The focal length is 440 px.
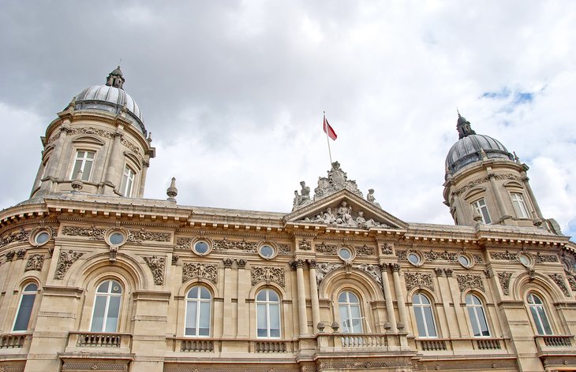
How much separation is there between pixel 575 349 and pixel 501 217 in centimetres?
1009

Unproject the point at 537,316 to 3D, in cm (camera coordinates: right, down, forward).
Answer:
(1472, 770, 2619)

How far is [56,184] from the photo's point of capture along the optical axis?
82.7 ft

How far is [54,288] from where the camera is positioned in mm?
20031

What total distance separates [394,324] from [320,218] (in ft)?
22.6

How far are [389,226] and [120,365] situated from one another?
1580cm

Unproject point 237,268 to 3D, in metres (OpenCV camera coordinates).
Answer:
(-2.67, 4.33, 23.34)

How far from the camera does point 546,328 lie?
2595cm

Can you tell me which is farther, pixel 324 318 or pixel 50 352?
pixel 324 318

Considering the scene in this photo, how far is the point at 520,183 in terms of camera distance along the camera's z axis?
112 feet

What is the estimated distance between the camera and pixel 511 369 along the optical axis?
23844 mm

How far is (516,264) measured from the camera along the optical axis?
27391 mm

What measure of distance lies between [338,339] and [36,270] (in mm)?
14711

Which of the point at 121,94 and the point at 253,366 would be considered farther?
the point at 121,94

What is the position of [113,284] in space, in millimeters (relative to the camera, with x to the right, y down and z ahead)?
(-8490, 4811, 21578)

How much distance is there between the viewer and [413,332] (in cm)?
2373

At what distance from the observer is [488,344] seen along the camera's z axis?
24297mm

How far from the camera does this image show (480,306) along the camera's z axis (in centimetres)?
2595

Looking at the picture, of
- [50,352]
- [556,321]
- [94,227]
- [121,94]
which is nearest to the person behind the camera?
[50,352]

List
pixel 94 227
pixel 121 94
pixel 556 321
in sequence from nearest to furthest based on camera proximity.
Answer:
pixel 94 227
pixel 556 321
pixel 121 94

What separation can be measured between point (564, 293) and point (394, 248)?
11054mm

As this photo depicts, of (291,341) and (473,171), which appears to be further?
(473,171)

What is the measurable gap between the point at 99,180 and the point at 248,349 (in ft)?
43.4
